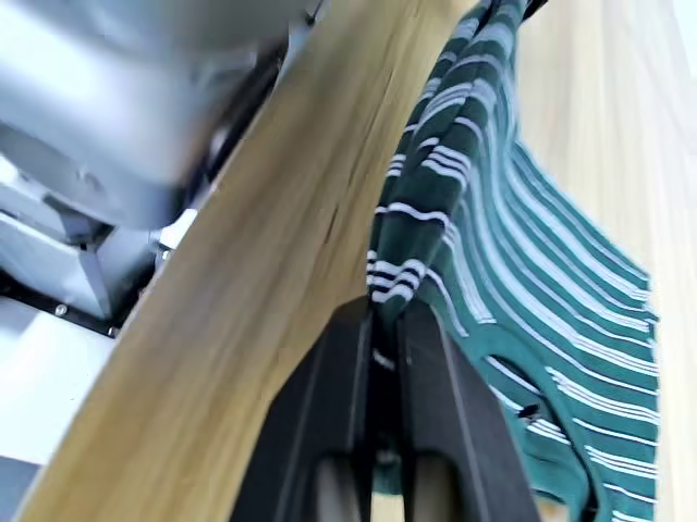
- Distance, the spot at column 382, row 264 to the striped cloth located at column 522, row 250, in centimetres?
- around 18.3 centimetres
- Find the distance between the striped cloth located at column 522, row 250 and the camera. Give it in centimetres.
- around 23.1 centimetres
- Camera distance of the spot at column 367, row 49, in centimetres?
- around 22.7 centimetres
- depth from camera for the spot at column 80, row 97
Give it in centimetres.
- around 15.1 centimetres
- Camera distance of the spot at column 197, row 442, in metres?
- around 0.130 metres
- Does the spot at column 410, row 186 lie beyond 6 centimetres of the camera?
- yes
